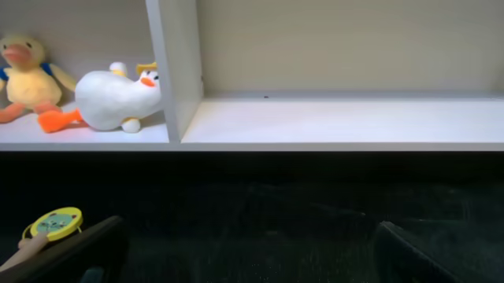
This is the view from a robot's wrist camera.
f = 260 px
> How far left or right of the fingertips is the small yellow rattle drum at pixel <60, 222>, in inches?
8.7 in left.
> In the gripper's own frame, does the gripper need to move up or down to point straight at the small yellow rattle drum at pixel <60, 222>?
Down.
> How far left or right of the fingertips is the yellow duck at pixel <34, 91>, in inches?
13.0 in left.
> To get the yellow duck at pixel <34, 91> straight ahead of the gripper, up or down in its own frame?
Down.
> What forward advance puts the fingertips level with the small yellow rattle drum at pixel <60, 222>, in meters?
0.137 m.
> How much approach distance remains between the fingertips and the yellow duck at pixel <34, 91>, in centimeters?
29.4 cm.
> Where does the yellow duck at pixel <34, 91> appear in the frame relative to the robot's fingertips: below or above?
Above.
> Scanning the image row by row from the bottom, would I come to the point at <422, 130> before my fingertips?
No.
